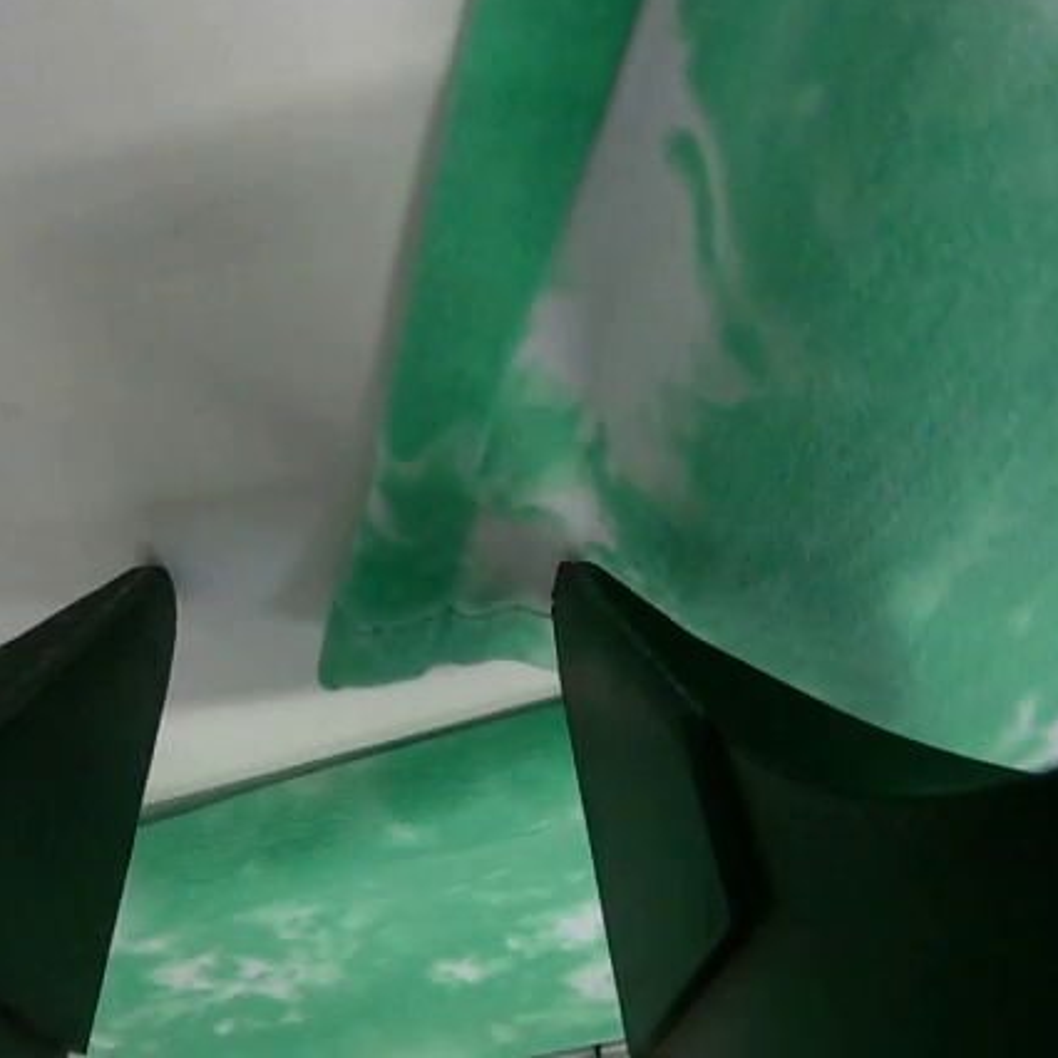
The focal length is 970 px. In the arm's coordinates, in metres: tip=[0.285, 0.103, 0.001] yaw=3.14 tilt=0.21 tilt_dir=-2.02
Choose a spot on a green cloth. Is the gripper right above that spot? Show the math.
Green cloth: pixel (388, 902)
Where the gripper would land: (360, 578)
Error right in the image ≈ 0.002 m
Error up in the image ≈ -0.112 m
Image right, in the arm's axes = (cos(yaw), sin(yaw)) = (cos(3.14), sin(3.14)) = (-1.000, 0.002)
Image up, in the arm's axes = (-sin(yaw), cos(yaw)) = (-0.002, -1.000)
Move = error right × image right + error up × image up = 0.002 × (-1.000, 0.002) + (-0.112) × (-0.002, -1.000) = (-0.002, 0.112) m
New position = tip + move = (0.285, 0.103) + (-0.002, 0.112) = (0.283, 0.215) m
Length of the move = √((-0.002)² + 0.112²) = 0.112 m
Lined up (within 0.02 m)? 0.112 ≥ 0.02, so no
